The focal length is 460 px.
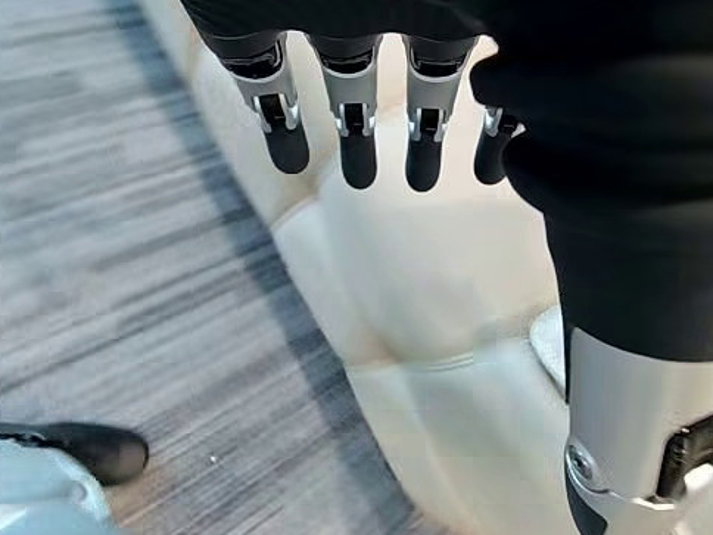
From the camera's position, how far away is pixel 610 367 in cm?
6.2

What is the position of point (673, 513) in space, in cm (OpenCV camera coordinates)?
(5.2, 4.1, 7.2)

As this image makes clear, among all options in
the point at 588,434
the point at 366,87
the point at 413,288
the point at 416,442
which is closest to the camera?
the point at 588,434

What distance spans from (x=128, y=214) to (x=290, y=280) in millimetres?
220

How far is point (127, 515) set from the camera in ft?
1.69

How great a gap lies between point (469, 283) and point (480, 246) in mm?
28

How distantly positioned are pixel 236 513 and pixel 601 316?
59.5 cm

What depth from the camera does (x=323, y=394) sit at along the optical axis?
62.6 centimetres

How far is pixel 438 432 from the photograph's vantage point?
0.43 m

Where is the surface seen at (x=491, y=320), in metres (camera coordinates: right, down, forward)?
(0.094, 0.037, 0.312)

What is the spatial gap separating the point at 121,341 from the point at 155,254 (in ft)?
0.38

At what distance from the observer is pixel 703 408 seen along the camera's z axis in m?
0.06

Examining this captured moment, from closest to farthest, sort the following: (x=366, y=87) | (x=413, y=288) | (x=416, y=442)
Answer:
(x=366, y=87) < (x=413, y=288) < (x=416, y=442)

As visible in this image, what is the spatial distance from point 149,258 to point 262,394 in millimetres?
224

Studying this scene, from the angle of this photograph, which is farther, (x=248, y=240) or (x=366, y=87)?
(x=248, y=240)

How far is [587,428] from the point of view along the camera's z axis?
0.234 ft

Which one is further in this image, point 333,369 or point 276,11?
point 333,369

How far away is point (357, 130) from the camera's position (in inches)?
6.77

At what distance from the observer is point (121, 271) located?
1.936 ft

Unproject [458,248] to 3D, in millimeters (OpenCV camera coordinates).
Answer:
(70, -13, 311)

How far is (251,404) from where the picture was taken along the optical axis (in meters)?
0.59

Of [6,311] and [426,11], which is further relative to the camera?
[6,311]

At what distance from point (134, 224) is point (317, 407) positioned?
13.13 inches
